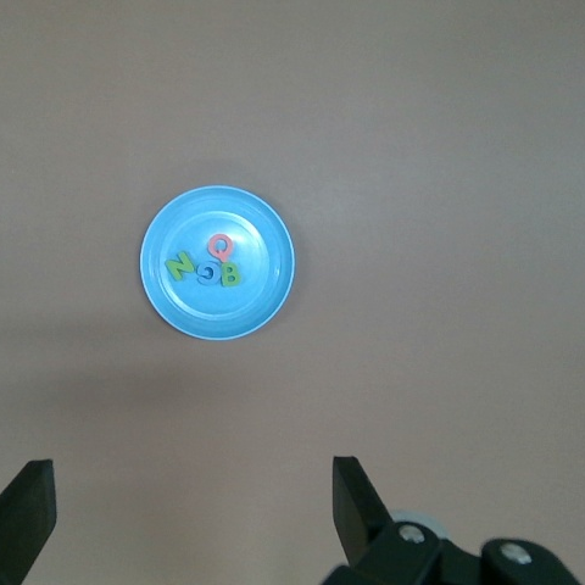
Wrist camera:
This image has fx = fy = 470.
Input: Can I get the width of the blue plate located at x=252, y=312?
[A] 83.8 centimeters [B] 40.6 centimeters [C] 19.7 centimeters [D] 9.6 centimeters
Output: [C] 19.7 centimeters
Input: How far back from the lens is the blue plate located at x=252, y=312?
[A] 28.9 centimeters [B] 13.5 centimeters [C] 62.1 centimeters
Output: [C] 62.1 centimeters
